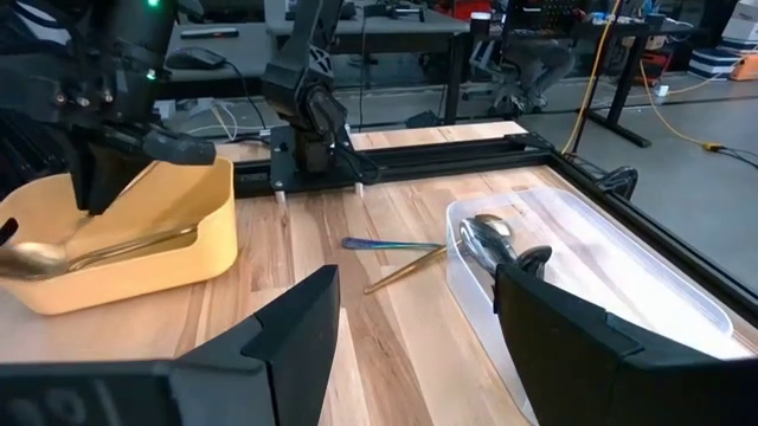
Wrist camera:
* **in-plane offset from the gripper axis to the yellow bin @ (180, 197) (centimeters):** left: 23.8, then down: 7.6
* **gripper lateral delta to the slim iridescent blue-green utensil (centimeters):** left: 5.2
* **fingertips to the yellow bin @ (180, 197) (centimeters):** 39.3
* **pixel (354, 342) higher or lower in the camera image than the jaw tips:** lower
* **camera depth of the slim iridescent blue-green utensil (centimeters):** 44.2
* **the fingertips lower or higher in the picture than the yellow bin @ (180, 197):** lower
